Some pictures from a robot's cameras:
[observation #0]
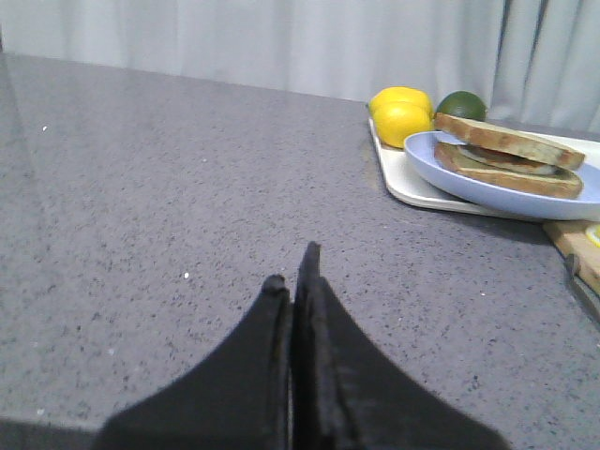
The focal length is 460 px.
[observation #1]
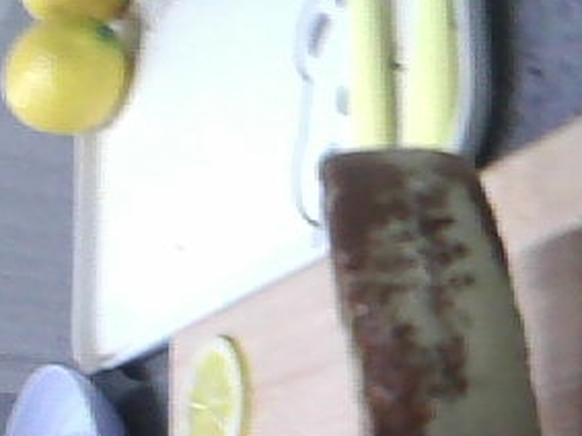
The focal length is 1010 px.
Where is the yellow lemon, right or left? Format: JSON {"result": "left"}
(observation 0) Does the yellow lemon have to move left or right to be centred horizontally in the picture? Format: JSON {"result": "left"}
